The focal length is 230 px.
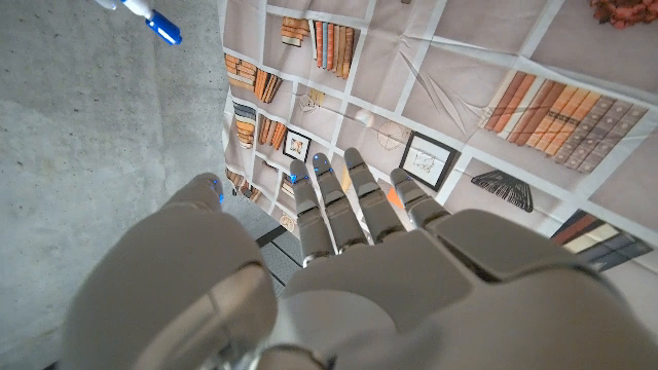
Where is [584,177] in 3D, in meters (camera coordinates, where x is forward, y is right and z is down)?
(0.389, 0.443, -0.021)

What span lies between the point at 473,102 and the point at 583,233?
11.34 inches

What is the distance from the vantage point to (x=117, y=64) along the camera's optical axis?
708 mm

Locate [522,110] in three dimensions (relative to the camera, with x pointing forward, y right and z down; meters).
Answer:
(0.416, 0.361, -0.134)

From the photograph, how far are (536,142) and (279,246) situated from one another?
160.5cm

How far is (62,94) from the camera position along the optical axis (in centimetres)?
64.3

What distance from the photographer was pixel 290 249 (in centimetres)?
176.6

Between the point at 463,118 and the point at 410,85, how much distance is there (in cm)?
13.0

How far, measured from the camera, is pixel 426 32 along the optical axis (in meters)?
0.473

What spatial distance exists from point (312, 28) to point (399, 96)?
1.005ft

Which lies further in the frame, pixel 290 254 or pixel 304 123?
pixel 290 254

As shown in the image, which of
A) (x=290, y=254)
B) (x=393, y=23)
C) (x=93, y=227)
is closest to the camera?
(x=393, y=23)

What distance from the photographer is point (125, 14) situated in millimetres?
675

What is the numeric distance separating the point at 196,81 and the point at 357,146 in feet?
2.363

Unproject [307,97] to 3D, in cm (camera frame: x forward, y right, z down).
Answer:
(70.0, -4.9, -26.3)

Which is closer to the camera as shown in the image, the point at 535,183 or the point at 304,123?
the point at 535,183

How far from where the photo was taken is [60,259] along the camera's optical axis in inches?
31.99

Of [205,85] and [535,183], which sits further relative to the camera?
[205,85]

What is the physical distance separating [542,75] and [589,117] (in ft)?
0.309

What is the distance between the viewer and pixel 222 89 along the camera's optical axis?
101.4cm

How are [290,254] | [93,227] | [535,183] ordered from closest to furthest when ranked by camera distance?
[535,183], [93,227], [290,254]

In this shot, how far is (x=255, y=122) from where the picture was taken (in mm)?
895

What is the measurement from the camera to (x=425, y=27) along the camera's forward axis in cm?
47.2
